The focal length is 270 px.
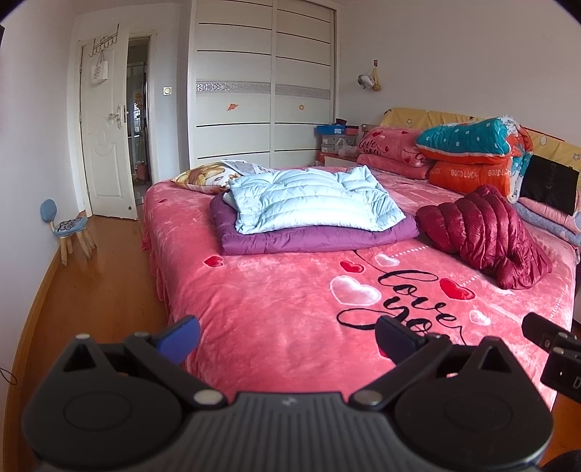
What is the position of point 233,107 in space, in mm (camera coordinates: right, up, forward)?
(-524, 1377, 2229)

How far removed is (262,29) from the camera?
1.99 metres

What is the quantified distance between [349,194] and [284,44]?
2536 millimetres

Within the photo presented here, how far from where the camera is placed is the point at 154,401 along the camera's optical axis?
0.177ft

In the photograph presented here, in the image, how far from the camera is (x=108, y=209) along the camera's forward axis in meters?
2.14

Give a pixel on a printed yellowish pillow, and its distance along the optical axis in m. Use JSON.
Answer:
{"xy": [201, 178], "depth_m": 1.029}

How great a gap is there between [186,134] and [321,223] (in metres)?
2.08

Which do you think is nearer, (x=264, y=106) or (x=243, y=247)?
(x=243, y=247)

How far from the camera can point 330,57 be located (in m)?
2.50

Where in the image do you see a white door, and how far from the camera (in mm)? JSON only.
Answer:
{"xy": [105, 138], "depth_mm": 1829}

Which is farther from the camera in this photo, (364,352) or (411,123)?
(411,123)

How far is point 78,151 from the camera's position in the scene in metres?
1.90

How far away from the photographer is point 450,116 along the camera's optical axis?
1682 mm

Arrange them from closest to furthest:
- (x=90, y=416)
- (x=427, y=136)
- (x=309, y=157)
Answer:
1. (x=90, y=416)
2. (x=427, y=136)
3. (x=309, y=157)

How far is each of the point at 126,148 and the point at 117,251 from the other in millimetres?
916

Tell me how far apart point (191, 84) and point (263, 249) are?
2.15m

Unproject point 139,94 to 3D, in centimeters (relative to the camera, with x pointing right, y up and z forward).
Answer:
(-154.1, 165.2, 212.9)

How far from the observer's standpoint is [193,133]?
2.14 meters

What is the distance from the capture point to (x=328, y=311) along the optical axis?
1.440ft
